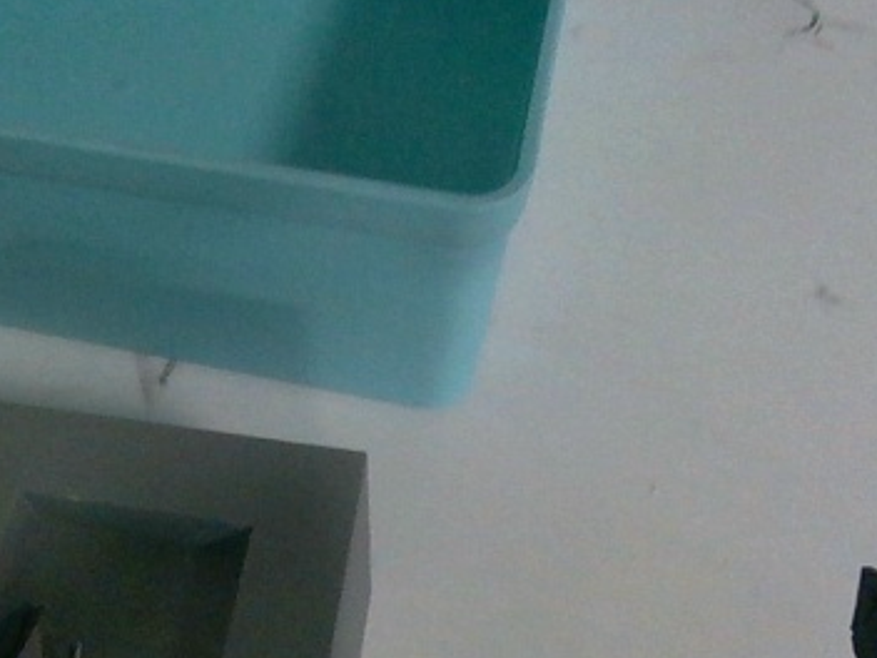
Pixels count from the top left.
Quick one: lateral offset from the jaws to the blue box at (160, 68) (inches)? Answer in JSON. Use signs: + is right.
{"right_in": -3.1}
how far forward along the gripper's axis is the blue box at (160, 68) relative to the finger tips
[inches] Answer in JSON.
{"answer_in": 12.7}
